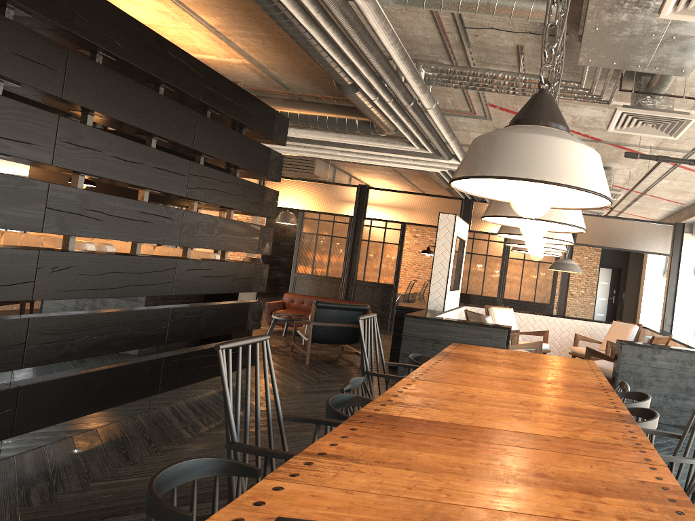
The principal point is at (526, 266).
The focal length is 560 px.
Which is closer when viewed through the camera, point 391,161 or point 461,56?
point 461,56

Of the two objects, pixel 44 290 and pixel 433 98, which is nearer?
pixel 44 290

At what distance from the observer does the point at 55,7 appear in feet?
10.2

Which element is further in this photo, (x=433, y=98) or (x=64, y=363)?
(x=433, y=98)

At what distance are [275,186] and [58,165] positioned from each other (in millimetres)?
7663

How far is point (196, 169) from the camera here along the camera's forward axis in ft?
14.8

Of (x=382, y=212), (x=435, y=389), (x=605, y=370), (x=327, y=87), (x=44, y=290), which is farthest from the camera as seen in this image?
(x=382, y=212)

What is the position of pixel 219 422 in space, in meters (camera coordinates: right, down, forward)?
(-2.33, 1.19, 4.30)

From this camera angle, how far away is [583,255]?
15179 millimetres

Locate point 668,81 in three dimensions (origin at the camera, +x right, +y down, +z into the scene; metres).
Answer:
(1.00, -1.31, 3.98)

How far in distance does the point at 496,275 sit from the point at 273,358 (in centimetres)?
518

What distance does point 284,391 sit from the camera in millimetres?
5515

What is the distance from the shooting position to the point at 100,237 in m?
3.62

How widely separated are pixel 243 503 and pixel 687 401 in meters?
5.50

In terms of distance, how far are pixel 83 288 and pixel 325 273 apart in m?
8.15

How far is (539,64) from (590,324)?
5.81 metres

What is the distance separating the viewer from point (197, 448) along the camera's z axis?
3.72 metres

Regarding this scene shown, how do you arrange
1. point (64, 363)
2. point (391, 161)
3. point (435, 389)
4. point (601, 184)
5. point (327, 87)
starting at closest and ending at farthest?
point (601, 184) → point (435, 389) → point (64, 363) → point (327, 87) → point (391, 161)

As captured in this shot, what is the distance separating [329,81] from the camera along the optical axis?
5.65 metres

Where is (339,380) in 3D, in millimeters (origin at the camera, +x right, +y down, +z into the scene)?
(-2090, 1274, 6304)

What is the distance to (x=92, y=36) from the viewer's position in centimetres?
336

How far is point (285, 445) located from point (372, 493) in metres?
0.98

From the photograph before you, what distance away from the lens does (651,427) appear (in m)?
2.96
